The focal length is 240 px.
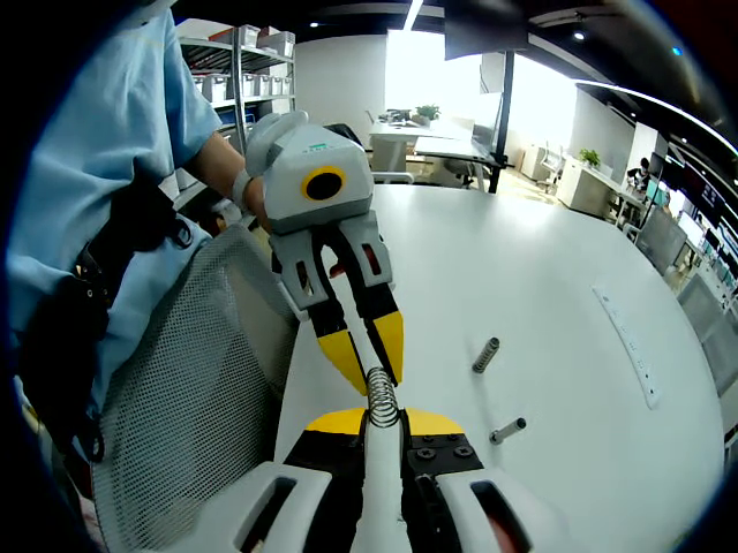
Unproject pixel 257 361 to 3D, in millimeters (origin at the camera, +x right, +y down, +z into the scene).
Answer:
(-160, 89, 284)

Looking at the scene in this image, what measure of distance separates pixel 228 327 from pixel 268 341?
6.7 centimetres

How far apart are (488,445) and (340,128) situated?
1.463 meters

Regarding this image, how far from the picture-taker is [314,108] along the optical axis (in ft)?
10.290

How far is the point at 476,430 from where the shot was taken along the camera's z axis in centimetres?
22.0

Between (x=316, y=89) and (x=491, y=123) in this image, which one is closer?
(x=491, y=123)

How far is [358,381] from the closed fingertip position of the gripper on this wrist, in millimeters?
30

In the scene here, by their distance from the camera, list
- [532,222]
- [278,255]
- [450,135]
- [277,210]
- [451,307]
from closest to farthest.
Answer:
[277,210]
[278,255]
[451,307]
[532,222]
[450,135]

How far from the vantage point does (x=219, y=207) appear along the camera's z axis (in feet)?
4.950

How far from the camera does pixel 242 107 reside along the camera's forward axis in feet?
4.593

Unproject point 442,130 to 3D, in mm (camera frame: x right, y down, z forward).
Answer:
(712, -1862, 2276)

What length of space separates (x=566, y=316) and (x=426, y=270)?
0.268m

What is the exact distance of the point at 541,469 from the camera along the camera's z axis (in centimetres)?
17.3

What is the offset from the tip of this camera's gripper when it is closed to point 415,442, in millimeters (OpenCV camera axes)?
(9, -7, -49)

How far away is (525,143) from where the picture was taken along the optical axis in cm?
322.7

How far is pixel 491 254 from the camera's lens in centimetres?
44.6

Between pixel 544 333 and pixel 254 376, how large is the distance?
1.363 feet

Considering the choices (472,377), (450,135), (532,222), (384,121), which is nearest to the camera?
(472,377)

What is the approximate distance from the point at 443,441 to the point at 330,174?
142 millimetres

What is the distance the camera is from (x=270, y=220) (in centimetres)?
14.6

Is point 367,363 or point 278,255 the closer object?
point 278,255

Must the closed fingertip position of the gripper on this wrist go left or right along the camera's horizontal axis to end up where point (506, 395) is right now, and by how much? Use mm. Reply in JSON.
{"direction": "right", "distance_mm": 148}

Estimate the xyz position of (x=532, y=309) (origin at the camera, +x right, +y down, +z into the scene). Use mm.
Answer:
(248, 26, 343)

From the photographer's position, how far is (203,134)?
18.4 cm

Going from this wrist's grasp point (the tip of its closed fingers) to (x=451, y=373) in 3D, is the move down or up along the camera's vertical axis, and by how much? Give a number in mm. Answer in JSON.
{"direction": "down", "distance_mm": 34}

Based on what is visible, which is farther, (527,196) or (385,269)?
(527,196)

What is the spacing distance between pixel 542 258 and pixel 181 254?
0.617m
